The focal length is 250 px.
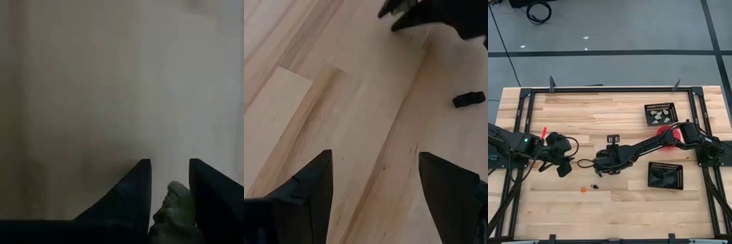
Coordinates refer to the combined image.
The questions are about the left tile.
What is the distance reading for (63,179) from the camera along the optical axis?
98 millimetres

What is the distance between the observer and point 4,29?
8.5 centimetres

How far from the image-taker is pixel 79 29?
0.097 metres

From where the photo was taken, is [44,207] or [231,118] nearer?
[44,207]

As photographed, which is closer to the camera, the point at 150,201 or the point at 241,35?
the point at 150,201

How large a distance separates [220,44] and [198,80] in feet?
0.085

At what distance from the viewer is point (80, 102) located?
9.9cm

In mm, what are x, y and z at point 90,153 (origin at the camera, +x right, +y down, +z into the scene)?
(-12, 13, 103)

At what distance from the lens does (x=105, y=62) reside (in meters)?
0.103

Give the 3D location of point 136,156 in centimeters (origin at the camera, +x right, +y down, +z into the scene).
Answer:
(0.7, 1.6, 11.3)

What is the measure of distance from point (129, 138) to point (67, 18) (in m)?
0.054

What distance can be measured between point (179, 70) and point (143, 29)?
0.026m

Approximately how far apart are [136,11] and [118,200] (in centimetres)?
8.0

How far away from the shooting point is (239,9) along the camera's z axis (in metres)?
0.139

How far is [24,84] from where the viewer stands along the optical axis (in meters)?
0.089

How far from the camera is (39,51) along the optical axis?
9.1 cm

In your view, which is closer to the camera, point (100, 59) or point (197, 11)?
point (100, 59)
